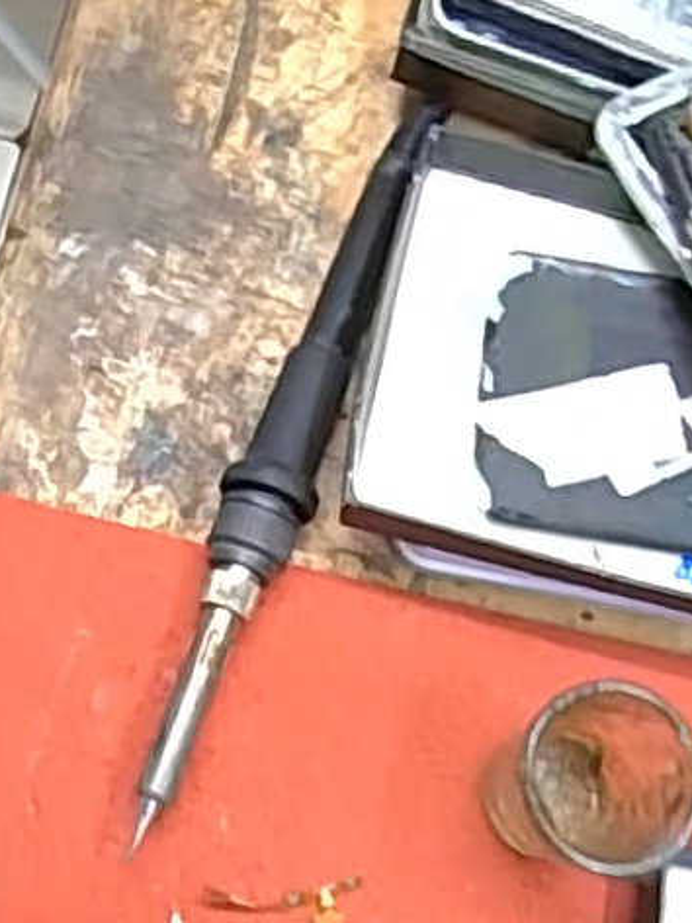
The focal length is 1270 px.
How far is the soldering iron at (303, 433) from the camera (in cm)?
29.9
